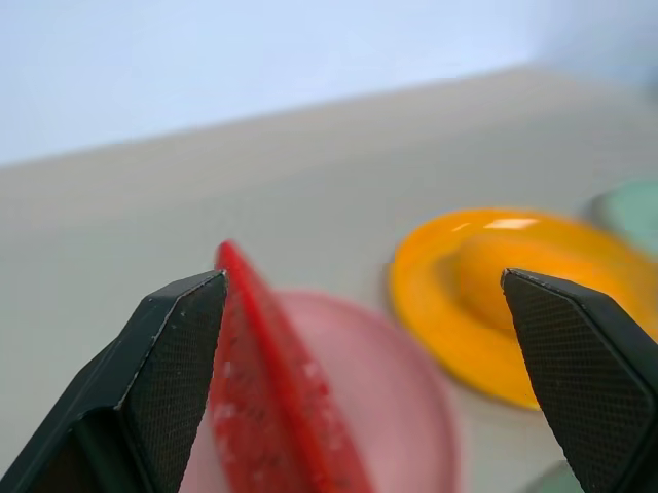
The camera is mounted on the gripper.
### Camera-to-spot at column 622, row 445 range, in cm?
6.2 centimeters.

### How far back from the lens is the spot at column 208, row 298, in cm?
9.0 centimeters.

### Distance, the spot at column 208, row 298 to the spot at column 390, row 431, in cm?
16.5 centimeters.

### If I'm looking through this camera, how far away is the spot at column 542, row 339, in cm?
8.5 centimeters.

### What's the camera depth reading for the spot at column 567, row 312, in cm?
7.6 centimeters.

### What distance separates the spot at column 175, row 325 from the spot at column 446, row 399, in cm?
19.8 centimeters.

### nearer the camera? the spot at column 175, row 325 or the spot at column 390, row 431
The spot at column 175, row 325.

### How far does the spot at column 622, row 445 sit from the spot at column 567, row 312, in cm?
2.3 centimeters.

